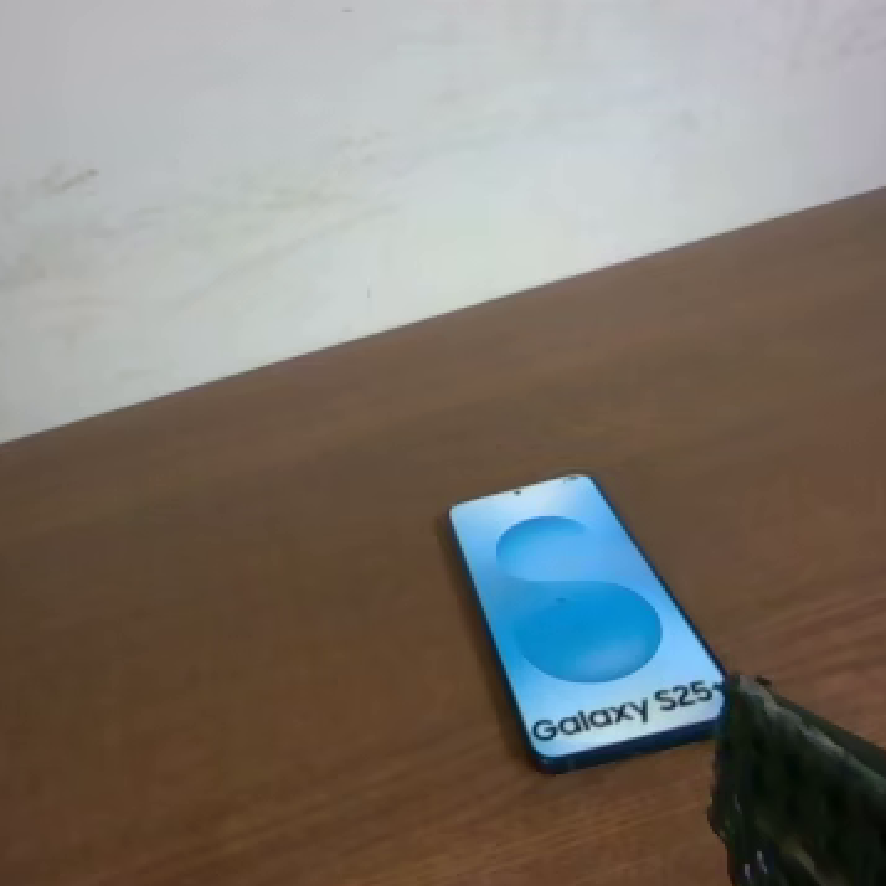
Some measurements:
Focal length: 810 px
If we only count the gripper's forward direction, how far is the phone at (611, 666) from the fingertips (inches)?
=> About 6 inches.
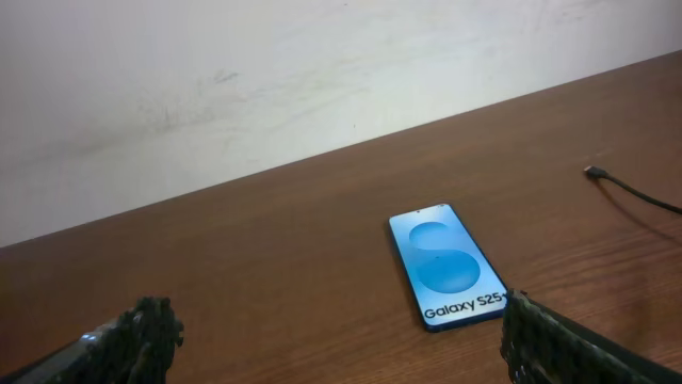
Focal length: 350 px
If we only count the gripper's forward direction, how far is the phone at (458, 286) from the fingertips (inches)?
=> About 6 inches.
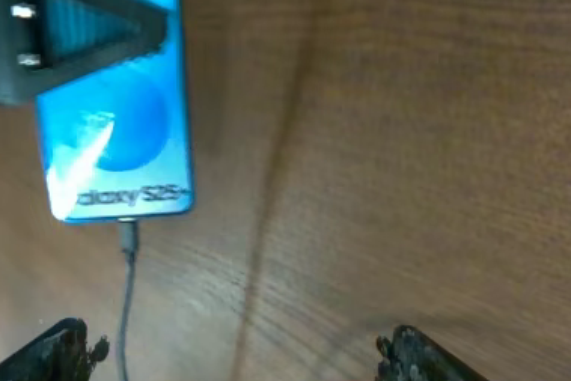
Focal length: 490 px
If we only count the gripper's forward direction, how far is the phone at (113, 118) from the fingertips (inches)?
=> About 6 inches.
